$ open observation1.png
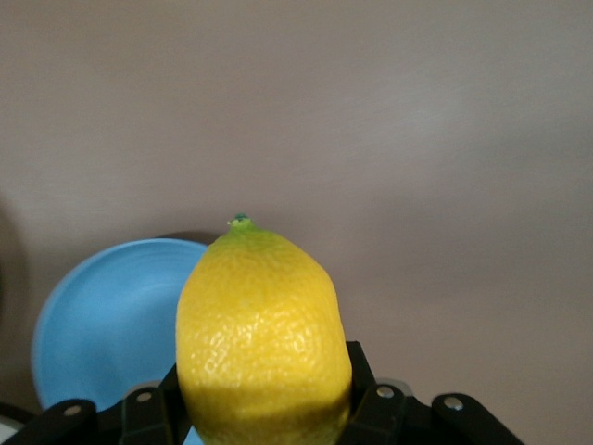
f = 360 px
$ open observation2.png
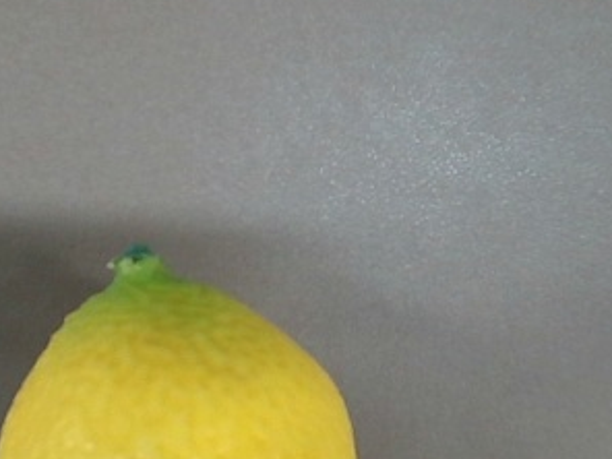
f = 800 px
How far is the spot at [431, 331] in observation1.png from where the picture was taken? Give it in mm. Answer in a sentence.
The camera is 304 millimetres from the spot at [431, 331] in observation1.png.
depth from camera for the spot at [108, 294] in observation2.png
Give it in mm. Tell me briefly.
Roughly 135 millimetres from the viewpoint.
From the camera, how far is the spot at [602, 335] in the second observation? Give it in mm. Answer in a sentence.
It's 191 millimetres away.
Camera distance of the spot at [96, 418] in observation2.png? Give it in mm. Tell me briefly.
111 millimetres or so.
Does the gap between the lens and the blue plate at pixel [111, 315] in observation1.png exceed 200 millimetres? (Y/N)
Y
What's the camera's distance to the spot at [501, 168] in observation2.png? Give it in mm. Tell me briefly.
Roughly 187 millimetres.
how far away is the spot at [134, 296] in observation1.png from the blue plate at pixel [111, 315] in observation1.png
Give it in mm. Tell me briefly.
About 24 millimetres apart.
